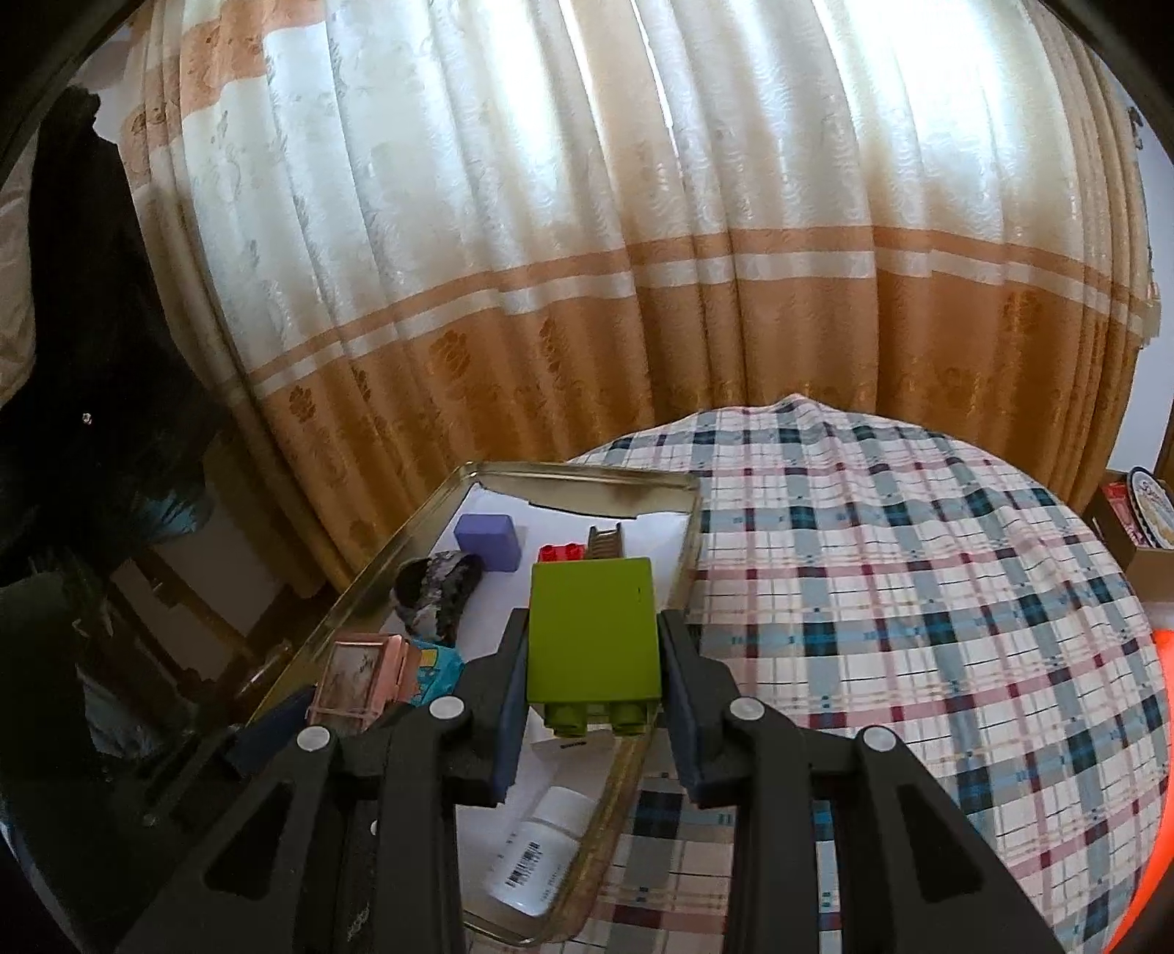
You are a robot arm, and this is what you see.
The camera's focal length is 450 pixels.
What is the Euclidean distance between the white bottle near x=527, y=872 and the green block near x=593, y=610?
110 millimetres.
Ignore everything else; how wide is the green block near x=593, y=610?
31 millimetres.
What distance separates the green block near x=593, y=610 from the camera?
110 millimetres.
